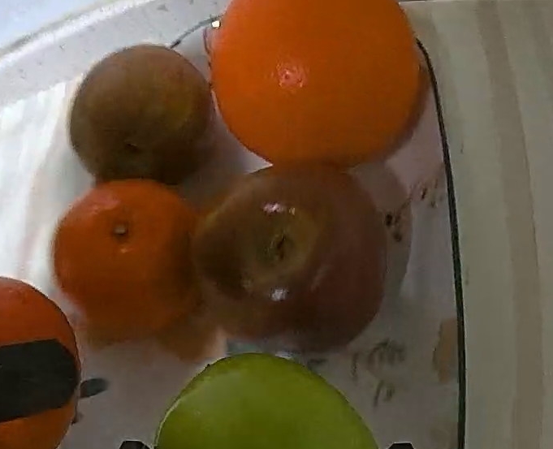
the depth at the surface at 120,365?
Answer:
8.0 inches.
Estimate depth: the surface at 518,357.
Answer:
6.5 inches.
How far from the surface at 436,43 is the surface at 120,365?
Answer:
8.4 inches.
What's the depth to the surface at 166,161?
Answer:
8.1 inches.
Seen from the camera, which is farther off, the surface at 222,349 or the surface at 436,43?
Answer:
The surface at 436,43.
Where along the depth axis is the surface at 77,415, counting from the camera?
Answer:
7.5 inches.
What is the direct line distance between the surface at 518,357 and the surface at 222,349?
Answer:
4.6 inches.
How much distance separates the camera from the surface at 381,290?
Answer:
6.4 inches.
